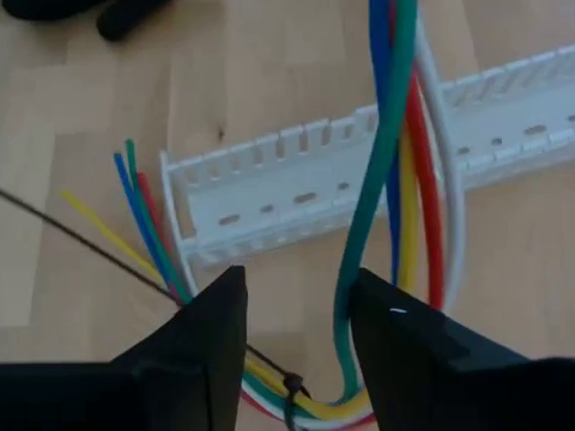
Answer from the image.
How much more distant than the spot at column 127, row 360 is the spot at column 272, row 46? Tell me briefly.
Roughly 232mm.

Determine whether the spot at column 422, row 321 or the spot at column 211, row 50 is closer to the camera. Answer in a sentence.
I'd say the spot at column 422, row 321.

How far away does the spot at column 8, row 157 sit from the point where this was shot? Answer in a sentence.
The depth is 265mm.

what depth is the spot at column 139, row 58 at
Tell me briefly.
Estimated at 289mm.

